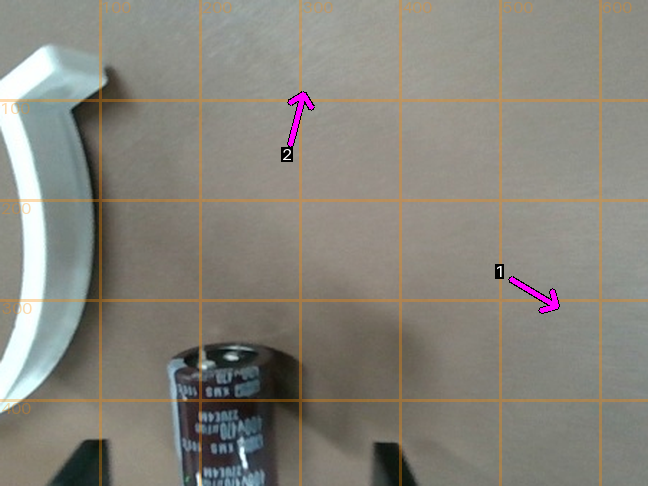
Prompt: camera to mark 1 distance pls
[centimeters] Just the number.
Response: 15.3

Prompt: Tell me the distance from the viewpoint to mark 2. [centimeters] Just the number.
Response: 15.7

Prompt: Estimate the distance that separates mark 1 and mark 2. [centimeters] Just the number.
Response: 8.9

